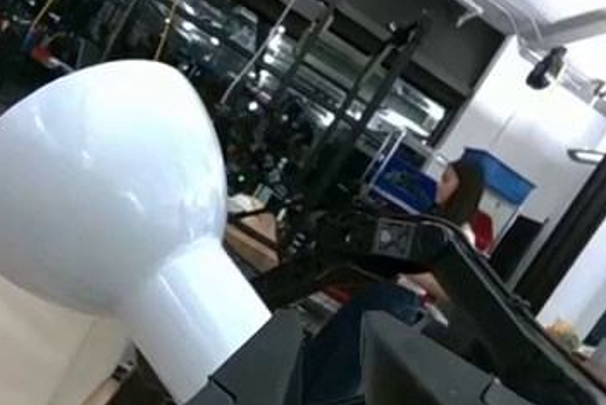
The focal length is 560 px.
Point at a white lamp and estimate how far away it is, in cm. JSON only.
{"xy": [90, 188], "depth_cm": 21.9}
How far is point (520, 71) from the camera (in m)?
5.20
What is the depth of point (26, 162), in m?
0.21
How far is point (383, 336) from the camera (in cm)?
8.9
